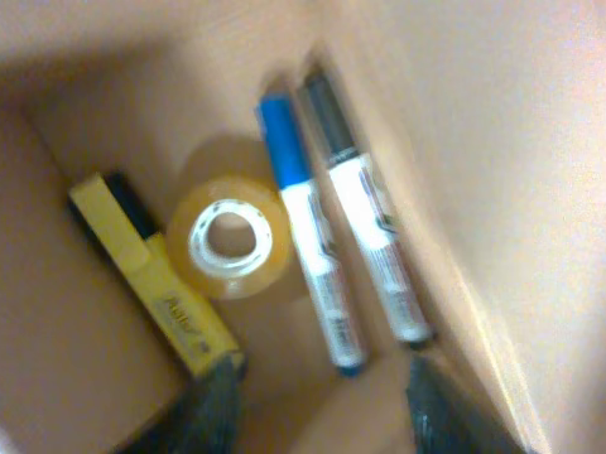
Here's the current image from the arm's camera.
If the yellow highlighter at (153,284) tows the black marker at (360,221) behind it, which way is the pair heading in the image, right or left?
left
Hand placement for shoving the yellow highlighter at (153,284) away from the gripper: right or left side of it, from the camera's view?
right
